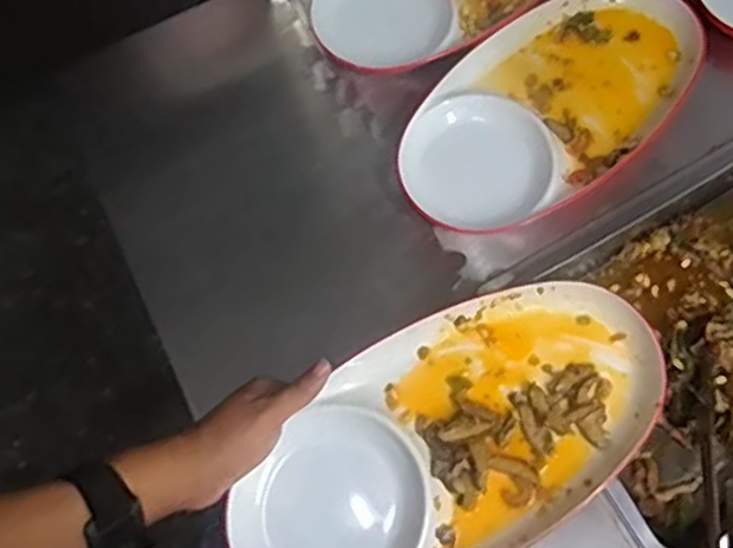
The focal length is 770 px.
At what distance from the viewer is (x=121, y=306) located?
1.489 meters

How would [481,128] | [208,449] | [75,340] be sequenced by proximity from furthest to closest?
[75,340] → [481,128] → [208,449]

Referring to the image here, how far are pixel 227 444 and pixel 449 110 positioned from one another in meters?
0.348

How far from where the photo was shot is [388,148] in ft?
2.319

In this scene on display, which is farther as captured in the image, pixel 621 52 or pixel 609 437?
pixel 621 52

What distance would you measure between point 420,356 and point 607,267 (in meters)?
0.207

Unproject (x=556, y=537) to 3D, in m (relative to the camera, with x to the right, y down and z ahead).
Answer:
(0.149, 0.203, 0.610)

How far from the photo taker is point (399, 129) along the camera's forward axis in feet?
2.330

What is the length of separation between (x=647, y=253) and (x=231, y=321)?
0.382 metres

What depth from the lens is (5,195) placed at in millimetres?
1563

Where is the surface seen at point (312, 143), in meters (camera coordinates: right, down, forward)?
(-0.049, -0.124, 0.722)

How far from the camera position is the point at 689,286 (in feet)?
2.260

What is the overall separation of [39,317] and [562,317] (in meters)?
1.146

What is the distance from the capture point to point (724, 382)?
617 mm

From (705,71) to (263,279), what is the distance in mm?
475

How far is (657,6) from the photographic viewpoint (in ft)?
2.447

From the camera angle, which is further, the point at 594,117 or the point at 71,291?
the point at 71,291

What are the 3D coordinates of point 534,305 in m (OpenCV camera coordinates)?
(0.139, 0.025, 0.626)

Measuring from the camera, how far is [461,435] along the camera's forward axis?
1.956 feet

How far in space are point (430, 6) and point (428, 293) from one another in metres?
0.297

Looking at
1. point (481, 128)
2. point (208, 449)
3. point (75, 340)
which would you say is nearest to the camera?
point (208, 449)

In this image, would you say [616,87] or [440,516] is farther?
[616,87]

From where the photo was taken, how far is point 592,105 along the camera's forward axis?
70.9 cm
